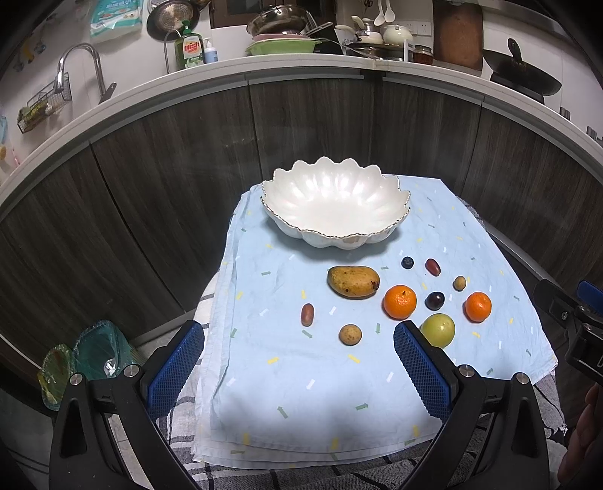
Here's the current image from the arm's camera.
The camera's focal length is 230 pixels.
| camera range to the spot at pixel 179,350 (millimetres) | 80 |
| the spot at pixel 298,278 distance to camera (millimetres) | 354 |
| range to the spot at pixel 239,213 (millimetres) | 471 |
| nearer of the spot at pixel 312,359 and the spot at pixel 427,107 | spot at pixel 312,359 |
